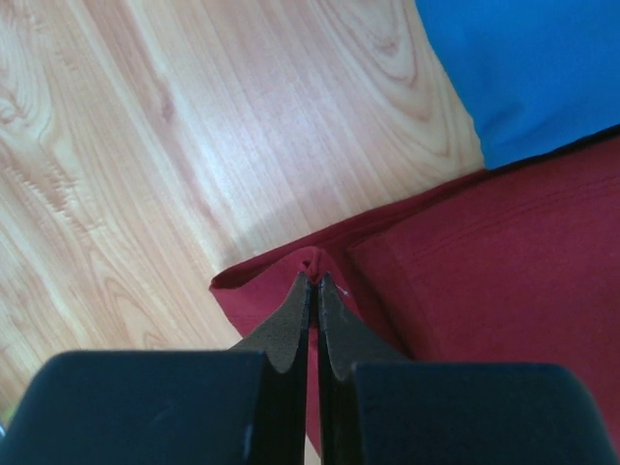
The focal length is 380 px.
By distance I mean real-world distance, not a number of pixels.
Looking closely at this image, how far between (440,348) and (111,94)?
22.2cm

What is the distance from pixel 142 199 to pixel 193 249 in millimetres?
40

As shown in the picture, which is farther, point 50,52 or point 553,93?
point 50,52

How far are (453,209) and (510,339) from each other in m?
0.077

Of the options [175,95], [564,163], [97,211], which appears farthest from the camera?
[97,211]

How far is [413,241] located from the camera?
0.613 feet

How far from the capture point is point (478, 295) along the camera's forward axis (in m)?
0.191

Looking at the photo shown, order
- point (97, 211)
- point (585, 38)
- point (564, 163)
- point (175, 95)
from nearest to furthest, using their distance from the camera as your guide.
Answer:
point (585, 38) < point (564, 163) < point (175, 95) < point (97, 211)

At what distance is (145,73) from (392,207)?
5.65 inches

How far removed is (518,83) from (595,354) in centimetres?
15.1

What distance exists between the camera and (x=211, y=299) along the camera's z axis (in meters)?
0.227

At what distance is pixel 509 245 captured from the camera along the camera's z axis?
0.182 m

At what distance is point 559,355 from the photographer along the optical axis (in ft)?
0.632

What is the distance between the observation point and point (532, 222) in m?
0.176

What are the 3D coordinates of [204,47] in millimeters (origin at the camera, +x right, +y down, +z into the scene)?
(-52, -90, 186)

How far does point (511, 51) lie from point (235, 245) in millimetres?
156

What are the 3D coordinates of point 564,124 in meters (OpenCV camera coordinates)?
(0.084, -0.036, 0.123)

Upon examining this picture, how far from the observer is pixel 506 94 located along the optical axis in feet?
0.410

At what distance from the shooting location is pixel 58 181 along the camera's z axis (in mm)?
225

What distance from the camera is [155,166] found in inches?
8.25

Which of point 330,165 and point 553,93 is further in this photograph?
point 330,165

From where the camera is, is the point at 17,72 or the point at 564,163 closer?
the point at 564,163

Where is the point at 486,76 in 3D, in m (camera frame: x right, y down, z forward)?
(0.059, -0.052, 0.125)
